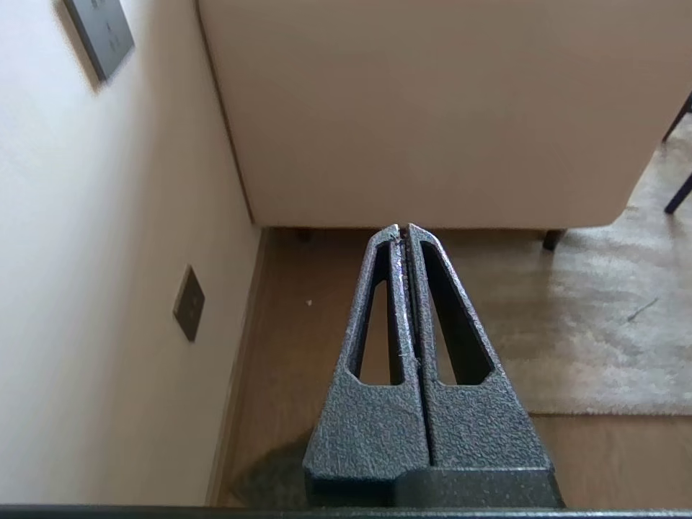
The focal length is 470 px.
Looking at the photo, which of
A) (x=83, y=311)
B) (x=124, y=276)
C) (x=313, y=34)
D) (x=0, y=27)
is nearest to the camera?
(x=0, y=27)

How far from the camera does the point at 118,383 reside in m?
0.507

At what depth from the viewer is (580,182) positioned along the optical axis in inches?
38.18

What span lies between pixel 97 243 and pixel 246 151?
513mm

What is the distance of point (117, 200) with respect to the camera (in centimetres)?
50.3

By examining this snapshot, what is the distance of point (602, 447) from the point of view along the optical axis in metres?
0.901

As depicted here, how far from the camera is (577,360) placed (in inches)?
39.88

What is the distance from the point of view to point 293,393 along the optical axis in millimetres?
994

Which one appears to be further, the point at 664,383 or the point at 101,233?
the point at 664,383

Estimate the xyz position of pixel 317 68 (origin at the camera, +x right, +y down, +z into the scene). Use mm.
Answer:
(-48, -323, 799)

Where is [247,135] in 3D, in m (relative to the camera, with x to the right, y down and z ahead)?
(-0.188, -0.236, 0.910)

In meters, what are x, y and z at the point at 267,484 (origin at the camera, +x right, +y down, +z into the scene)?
(-0.146, 0.422, 0.876)

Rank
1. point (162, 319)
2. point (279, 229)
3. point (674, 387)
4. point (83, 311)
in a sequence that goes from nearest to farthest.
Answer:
point (83, 311)
point (162, 319)
point (674, 387)
point (279, 229)

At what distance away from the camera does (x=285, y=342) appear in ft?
3.524

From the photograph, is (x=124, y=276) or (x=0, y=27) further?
(x=124, y=276)

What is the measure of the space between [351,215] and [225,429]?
51.3 cm

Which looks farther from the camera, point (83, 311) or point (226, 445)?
point (226, 445)

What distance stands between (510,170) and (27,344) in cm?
86.1

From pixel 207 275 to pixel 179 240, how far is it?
12.5 cm

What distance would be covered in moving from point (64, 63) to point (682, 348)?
4.026 feet

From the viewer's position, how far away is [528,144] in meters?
0.901

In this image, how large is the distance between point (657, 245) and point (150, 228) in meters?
1.245

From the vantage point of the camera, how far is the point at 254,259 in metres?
1.121
